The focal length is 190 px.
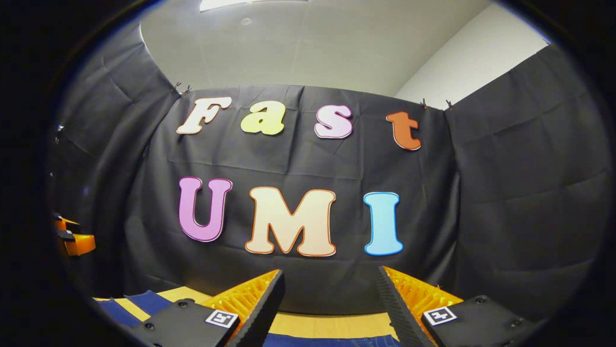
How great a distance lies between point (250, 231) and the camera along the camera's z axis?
0.303 meters

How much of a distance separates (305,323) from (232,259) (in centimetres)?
19.1

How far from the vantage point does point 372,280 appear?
11.48 inches

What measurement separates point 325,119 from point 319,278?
1.194 feet

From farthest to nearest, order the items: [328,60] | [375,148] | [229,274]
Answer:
[328,60] > [375,148] > [229,274]

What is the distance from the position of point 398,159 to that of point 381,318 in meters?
0.402

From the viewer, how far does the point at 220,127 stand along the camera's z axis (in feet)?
1.256

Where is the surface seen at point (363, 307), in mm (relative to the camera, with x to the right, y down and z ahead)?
(101, 306, 276)

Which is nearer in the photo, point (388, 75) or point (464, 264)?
point (464, 264)

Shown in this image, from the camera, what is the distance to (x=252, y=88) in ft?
1.423

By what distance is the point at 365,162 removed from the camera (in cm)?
36.8

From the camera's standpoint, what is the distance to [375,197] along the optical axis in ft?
1.135

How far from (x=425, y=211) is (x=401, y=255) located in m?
0.125

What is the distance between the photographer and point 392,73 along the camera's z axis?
0.780m

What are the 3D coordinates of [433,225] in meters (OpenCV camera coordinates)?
(0.283, 0.133, 0.344)

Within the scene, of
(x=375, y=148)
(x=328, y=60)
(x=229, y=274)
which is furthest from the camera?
(x=328, y=60)

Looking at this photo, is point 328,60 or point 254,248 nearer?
point 254,248

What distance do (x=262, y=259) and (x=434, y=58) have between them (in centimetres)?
106.1

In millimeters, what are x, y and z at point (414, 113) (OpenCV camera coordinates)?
(277, -190, 425)

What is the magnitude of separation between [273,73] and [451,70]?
2.731 feet

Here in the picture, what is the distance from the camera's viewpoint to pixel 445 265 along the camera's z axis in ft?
1.082

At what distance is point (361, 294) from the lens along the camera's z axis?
0.282m

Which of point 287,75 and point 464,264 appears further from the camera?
point 287,75
